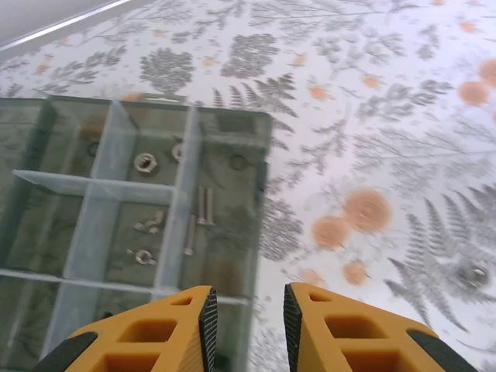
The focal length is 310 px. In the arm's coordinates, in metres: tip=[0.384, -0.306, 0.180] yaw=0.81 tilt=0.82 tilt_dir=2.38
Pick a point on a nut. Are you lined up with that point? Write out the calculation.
Nut: pixel (474, 273)
Spot straight below the gripper: (252, 305)
Offset right in the picture ≈ 0.189 m
Offset up in the picture ≈ 0.021 m
Picture right, in the arm's axes = (cos(yaw), sin(yaw)) = (cos(0.81), sin(0.81)) = (0.689, 0.724)
Picture up, in the arm's axes = (-sin(yaw), cos(yaw)) = (-0.724, 0.689)
Move = offset right · picture right + offset up · picture up = 0.189 · (0.689, 0.724) + 0.021 · (-0.724, 0.689) = (0.115, 0.151) m
Target = tip + move = (0.384, -0.306) + (0.115, 0.151) = (0.499, -0.155) m
Length of the move = √(0.115² + 0.151²) = 0.190 m
Lined up (within 0.02 m)? 0.190 ≥ 0.02, so no
